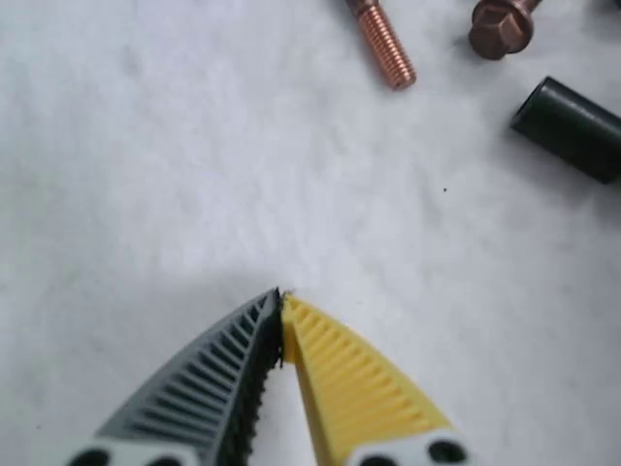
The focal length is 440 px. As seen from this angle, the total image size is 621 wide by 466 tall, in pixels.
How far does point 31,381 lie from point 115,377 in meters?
0.030

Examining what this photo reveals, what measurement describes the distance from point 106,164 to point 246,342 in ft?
0.304

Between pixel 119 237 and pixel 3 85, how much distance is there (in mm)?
76

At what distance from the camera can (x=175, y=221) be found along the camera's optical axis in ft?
0.496

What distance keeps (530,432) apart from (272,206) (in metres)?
0.106

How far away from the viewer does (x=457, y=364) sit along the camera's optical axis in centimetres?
13.7

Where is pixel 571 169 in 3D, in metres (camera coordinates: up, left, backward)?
(0.020, -0.083, -0.141)

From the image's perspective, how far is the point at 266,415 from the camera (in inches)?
5.51

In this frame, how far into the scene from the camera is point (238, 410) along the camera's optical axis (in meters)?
0.084

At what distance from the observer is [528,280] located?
138 millimetres

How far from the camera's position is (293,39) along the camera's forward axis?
0.509 feet

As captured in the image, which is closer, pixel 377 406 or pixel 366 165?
pixel 377 406

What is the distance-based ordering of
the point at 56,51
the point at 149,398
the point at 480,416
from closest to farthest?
the point at 149,398 < the point at 480,416 < the point at 56,51

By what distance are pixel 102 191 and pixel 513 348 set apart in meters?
0.146

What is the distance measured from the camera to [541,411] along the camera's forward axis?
0.435ft

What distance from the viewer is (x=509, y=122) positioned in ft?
0.474

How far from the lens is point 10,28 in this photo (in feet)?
0.547

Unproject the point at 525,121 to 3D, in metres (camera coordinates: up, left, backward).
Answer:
(0.034, -0.066, -0.136)

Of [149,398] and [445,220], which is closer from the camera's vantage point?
[149,398]

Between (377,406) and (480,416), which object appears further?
(480,416)

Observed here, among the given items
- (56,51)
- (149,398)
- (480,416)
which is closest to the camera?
(149,398)

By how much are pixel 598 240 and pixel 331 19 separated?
0.375ft

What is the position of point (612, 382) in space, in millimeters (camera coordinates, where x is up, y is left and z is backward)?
(-45, -91, -131)
